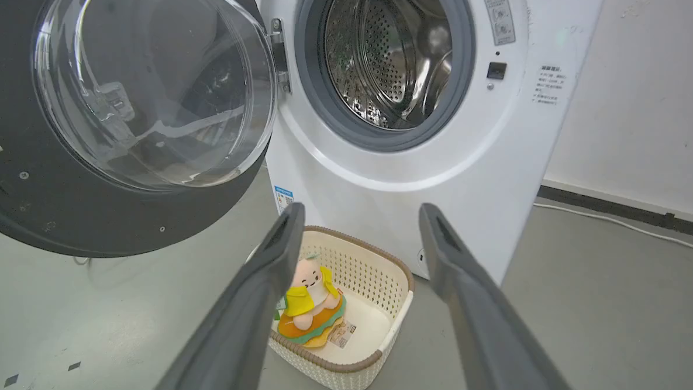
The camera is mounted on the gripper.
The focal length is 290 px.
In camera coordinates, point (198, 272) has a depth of 754 millimeters.
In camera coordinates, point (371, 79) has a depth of 857 millimeters.
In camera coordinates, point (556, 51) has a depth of 328 millimeters.
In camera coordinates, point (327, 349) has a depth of 554 millimeters.
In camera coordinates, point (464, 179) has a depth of 476 millimeters.
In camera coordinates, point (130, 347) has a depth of 588 millimeters.
